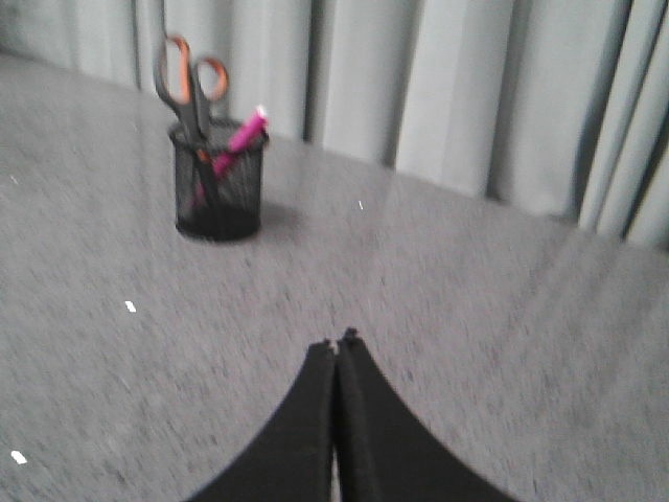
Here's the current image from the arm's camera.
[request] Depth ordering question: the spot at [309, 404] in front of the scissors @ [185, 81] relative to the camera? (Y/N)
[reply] Y
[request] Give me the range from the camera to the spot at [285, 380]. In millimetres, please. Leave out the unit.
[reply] 325
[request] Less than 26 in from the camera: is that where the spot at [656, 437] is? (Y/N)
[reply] Y
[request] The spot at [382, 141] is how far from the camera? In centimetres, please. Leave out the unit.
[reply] 69.4
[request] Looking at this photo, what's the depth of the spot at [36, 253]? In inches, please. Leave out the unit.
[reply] 16.6
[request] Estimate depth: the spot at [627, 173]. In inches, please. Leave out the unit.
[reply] 21.9
